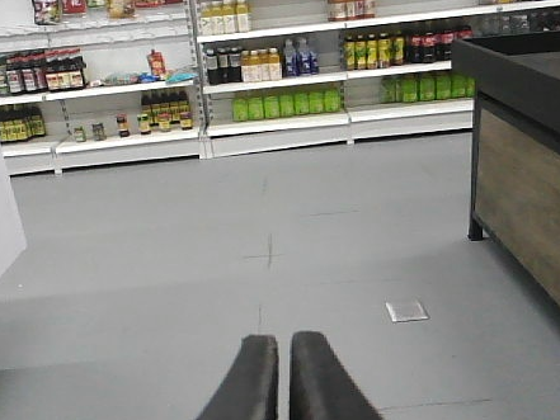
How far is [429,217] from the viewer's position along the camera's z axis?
274.6 cm

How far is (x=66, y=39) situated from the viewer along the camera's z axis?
409.8 cm

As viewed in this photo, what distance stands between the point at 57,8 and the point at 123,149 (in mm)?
985

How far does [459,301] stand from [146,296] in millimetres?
1089

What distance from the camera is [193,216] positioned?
119.48 inches

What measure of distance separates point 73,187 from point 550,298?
2774 millimetres

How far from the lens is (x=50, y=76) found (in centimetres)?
393.0

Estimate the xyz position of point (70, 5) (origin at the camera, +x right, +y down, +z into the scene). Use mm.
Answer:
(-1321, -1289, 4016)

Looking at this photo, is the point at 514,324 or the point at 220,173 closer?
the point at 514,324

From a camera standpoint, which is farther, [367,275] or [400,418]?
[367,275]

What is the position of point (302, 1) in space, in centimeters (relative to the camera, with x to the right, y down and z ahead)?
(14.4, -133.6, 407.9)

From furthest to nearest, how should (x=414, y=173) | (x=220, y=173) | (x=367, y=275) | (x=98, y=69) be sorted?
(x=98, y=69)
(x=220, y=173)
(x=414, y=173)
(x=367, y=275)

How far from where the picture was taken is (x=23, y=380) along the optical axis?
72.69 inches

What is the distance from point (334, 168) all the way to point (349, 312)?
5.323 ft

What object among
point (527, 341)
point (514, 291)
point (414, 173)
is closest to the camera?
point (527, 341)

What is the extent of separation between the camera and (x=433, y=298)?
6.790 feet

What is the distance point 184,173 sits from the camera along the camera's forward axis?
374.5 cm

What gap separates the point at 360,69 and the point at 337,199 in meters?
1.29

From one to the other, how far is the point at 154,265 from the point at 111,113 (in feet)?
6.55

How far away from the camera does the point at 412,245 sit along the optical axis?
2482 mm

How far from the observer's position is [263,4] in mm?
4074

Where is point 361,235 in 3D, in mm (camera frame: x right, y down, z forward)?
(337, 107, 2623)

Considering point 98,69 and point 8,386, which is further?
point 98,69
